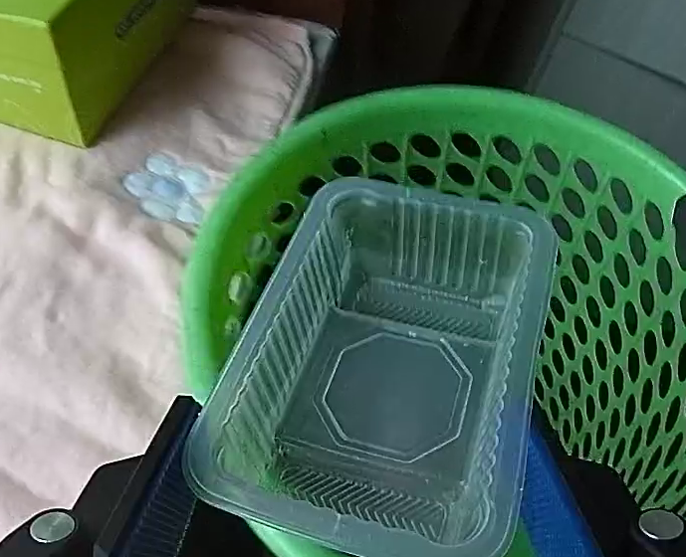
Input: What depth does the camera see the point at (561,76) at? Reply in plain English.
Output: It's about 62.9 cm away.
Input: the depth at the point at (426,70)? Reply in plain English.
Output: It's 77.3 cm away.
Input: Please report the distance between the lens and the point at (367,453). Reply in plain English.
Output: I'd say 13.4 cm.
Input: The point at (60,253) is less than 54 cm from camera, true?
Output: Yes
